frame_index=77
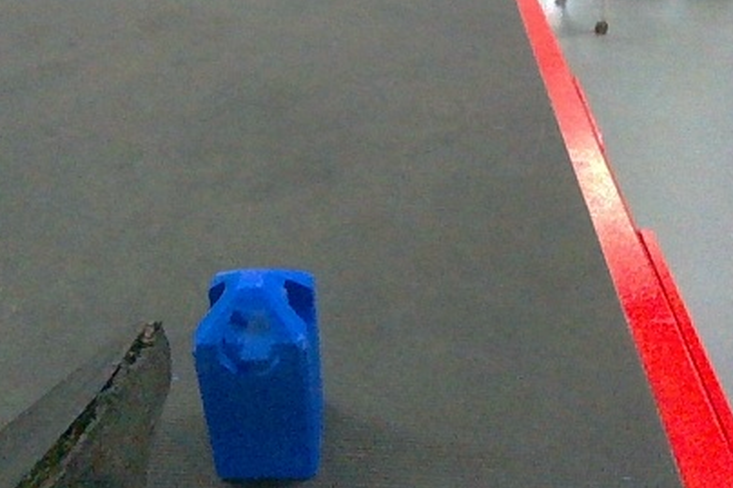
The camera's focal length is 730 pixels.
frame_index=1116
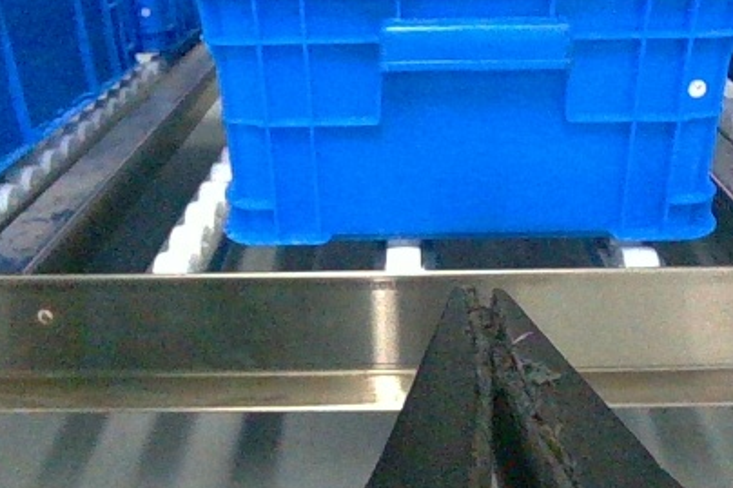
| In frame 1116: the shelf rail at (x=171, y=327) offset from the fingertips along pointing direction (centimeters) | 24.8 |
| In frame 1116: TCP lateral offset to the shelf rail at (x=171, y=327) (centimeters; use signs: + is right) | -14.8 |
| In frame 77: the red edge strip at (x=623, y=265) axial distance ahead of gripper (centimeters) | 30.3 |
